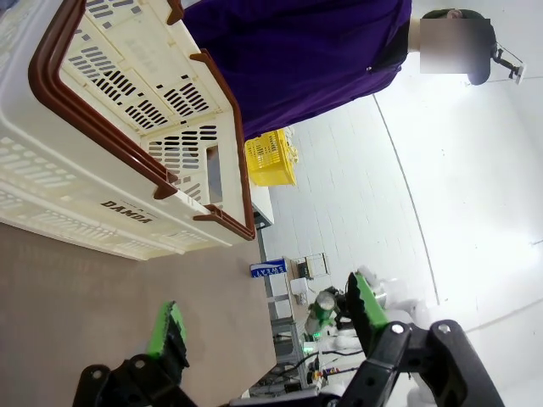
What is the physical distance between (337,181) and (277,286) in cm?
175.7

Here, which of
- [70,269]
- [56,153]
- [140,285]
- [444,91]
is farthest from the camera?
[444,91]

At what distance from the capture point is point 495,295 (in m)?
3.140

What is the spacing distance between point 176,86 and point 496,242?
4.155 metres

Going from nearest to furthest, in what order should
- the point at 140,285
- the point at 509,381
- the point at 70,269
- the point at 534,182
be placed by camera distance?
the point at 70,269 < the point at 140,285 < the point at 509,381 < the point at 534,182

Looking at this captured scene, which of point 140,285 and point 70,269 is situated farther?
point 140,285

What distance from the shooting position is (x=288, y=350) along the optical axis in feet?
8.535

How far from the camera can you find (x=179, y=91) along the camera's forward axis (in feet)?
1.492

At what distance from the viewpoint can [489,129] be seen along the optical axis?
352.2 centimetres

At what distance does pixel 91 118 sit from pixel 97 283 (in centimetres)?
29.1

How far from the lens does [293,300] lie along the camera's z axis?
2.602m

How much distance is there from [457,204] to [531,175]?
1.263 meters

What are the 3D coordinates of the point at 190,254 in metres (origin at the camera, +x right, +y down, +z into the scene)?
(-0.191, 0.079, 0.637)

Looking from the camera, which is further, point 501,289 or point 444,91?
point 444,91

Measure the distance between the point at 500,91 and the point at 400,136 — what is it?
6.188 ft

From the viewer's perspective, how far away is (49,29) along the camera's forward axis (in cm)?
10.1

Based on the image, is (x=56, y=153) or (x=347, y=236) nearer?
(x=56, y=153)

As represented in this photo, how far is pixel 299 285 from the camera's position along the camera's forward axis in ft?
8.814

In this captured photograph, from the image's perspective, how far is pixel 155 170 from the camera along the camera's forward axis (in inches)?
8.06

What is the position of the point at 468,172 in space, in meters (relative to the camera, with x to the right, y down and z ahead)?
(2.579, -0.621, 3.579)

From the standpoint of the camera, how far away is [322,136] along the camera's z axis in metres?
4.532

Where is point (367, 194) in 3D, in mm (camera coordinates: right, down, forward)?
(1230, -327, 4099)

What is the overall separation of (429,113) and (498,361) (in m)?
3.608
